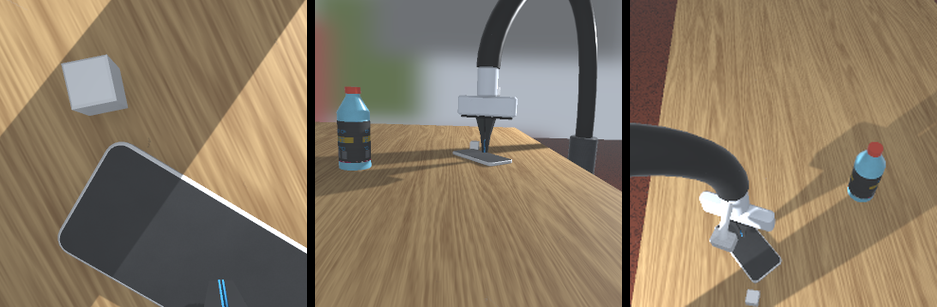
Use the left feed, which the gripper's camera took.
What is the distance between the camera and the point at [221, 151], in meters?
0.143 meters.

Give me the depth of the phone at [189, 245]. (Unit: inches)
The phone at [189, 245] sits about 5.4 inches away.

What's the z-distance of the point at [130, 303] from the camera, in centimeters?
Around 15.3 centimeters.

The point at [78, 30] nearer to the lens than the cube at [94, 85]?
No

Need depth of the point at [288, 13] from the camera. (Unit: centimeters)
The camera is 13.6 centimeters from the point at [288, 13].

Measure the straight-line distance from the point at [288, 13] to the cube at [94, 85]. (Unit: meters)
Roughly 0.117 meters.

